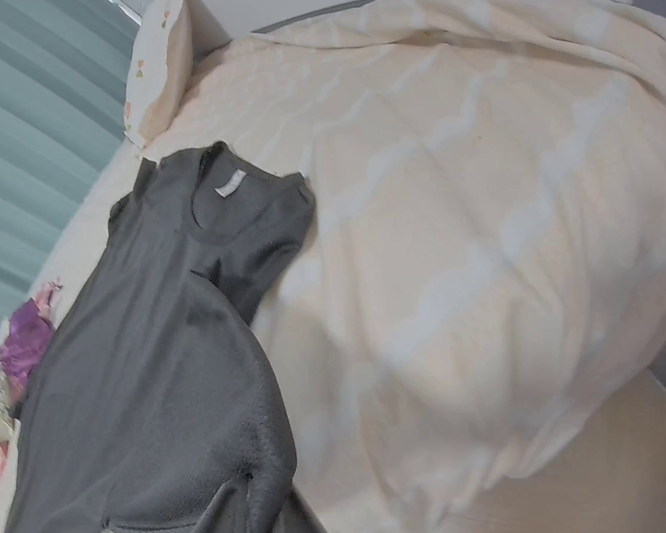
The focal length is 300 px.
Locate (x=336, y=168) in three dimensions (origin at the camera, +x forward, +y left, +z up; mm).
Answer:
(203, -4, 65)

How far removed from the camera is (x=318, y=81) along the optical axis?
0.998 feet

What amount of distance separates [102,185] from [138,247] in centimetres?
78.3

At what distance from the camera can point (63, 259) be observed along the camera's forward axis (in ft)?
2.280

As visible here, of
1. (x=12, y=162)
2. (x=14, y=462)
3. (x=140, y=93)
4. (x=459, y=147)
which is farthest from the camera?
(x=12, y=162)

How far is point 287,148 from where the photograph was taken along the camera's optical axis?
10.14 inches

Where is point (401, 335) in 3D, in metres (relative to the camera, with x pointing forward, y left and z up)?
(0.131, -0.030, -0.029)

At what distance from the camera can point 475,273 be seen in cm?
12.7

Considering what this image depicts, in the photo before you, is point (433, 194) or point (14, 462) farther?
point (14, 462)

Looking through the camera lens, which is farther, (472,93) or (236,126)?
(236,126)

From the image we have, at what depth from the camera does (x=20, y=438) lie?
26.9 centimetres

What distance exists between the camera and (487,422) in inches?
4.23

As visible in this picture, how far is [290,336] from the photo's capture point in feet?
0.506

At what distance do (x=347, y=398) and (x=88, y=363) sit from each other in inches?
12.30

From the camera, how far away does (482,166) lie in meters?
0.160

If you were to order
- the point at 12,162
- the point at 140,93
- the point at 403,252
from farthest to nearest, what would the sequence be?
the point at 12,162 → the point at 140,93 → the point at 403,252

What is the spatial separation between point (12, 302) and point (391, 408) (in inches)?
84.81

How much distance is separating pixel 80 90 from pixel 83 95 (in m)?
0.032

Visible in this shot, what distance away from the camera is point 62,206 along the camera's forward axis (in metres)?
1.213

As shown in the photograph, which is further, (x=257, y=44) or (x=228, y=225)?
(x=257, y=44)

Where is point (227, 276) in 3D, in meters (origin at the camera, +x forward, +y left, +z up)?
(0.185, 0.066, -0.005)

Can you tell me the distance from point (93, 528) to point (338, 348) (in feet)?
0.784

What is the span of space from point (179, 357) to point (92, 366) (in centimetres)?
17.4
